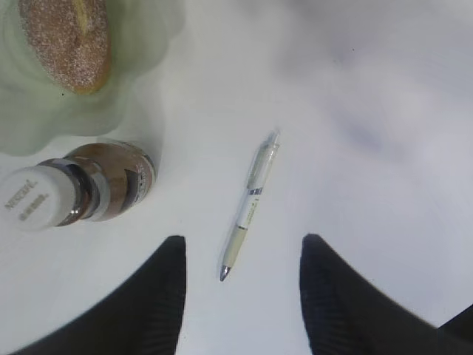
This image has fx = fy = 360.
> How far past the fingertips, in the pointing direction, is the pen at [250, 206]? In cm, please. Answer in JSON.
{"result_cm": 19.7}
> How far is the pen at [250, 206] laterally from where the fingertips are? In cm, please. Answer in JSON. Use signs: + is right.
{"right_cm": 0.9}
